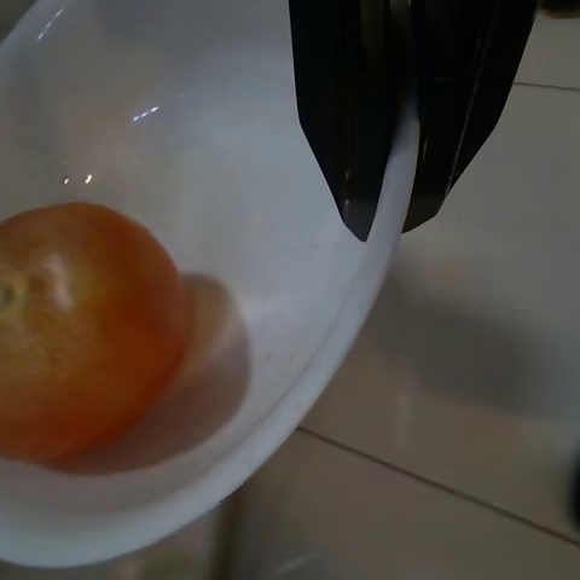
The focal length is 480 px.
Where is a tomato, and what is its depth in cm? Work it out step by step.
Location: (61, 331)
Opposite edges: (71, 203), (71, 457)
Apparent span = 457 - 203 = 254 px
Physical span ≈ 6.4 cm
Depth = focal length * physical span / apparent span = 480 * 6.4 / 254 = 12.1 cm
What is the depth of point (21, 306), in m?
0.114
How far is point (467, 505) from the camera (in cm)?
57.0
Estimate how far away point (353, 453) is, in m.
0.631
